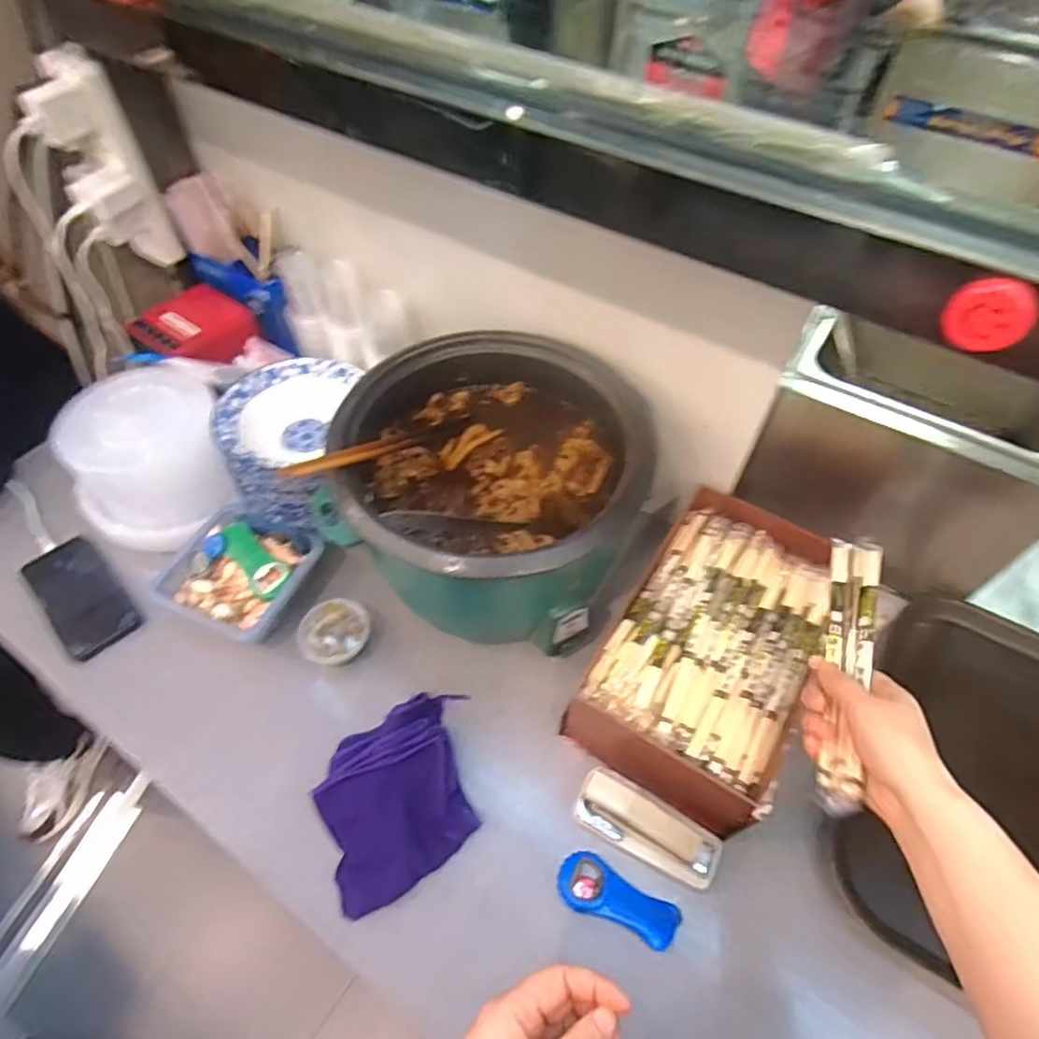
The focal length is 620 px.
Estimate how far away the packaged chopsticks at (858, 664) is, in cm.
47.8
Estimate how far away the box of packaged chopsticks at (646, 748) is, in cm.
62.6
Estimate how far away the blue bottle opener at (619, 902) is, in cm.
53.5
